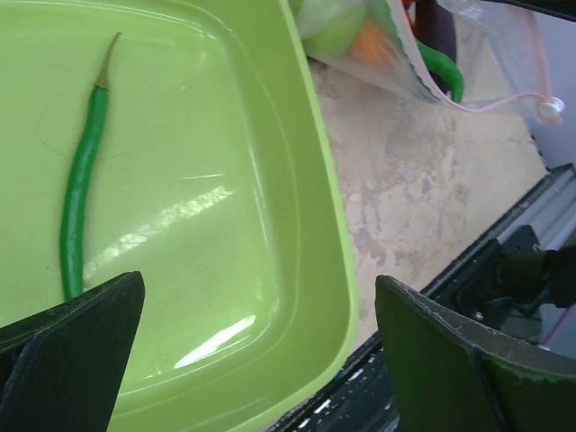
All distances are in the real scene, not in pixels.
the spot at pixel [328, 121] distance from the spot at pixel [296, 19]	10.6 centimeters.
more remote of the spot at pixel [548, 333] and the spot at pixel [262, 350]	The spot at pixel [548, 333].
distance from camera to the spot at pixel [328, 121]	41.9 centimeters.
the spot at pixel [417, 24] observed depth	39.8 centimeters.
